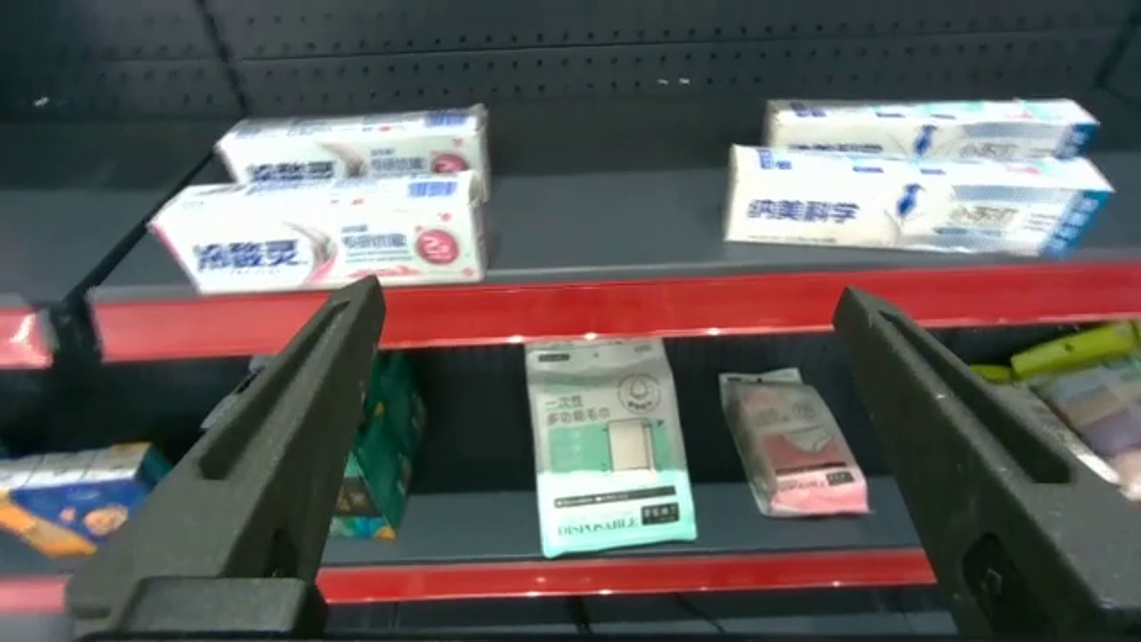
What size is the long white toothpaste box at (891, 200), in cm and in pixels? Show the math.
Physical size ≈ 22.1 cm
Edge pixels: (730, 195), (1099, 208)
Size in pixels = √((1099 - 730)² + (208 - 195)²) = 369 px
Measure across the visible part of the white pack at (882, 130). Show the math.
Physical size ≈ 23.0 cm
Edge pixels: (765, 130), (1097, 130)
Size in pixels = 1097 - 765 = 332 px
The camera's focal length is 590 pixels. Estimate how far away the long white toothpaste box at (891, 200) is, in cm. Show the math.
Depth = focal length · physical size / size in pixels = 590 · 22.1 / 369 = 35.3 cm
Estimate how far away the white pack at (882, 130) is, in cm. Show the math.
Depth = focal length · physical size / size in pixels = 590 · 23.0 / 332 = 40.9 cm
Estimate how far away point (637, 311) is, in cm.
39.1
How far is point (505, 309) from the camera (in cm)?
39.0
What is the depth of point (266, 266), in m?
0.38
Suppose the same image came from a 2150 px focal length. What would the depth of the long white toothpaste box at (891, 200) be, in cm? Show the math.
Depth = focal length · physical size / size in pixels = 2150 · 22.1 / 369 = 128.8 cm
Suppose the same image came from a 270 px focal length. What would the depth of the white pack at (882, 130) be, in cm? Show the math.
Depth = focal length · physical size / size in pixels = 270 · 23.0 / 332 = 18.7 cm
